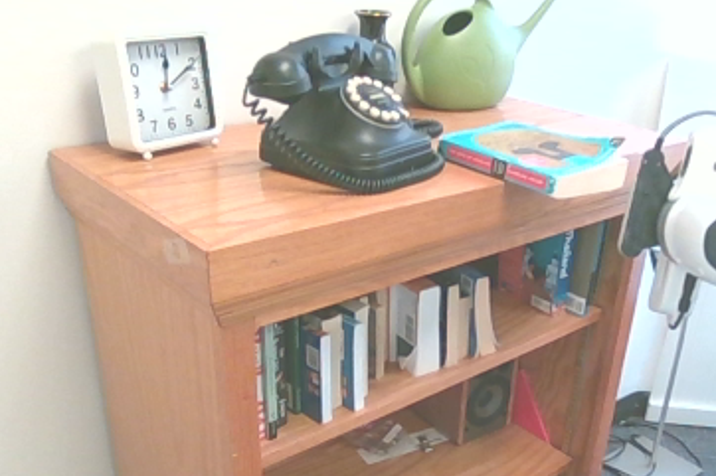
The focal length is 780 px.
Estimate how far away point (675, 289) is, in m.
0.792
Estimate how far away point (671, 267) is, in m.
0.790
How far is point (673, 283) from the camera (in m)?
0.791
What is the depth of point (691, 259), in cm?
65.3
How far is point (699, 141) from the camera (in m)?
0.739
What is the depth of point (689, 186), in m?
0.736
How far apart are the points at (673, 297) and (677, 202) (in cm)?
11.2
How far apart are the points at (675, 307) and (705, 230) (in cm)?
17.2
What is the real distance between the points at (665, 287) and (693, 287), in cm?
2.7
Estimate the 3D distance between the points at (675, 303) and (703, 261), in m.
0.160
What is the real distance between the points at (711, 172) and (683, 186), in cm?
2.8
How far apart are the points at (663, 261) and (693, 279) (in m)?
0.055
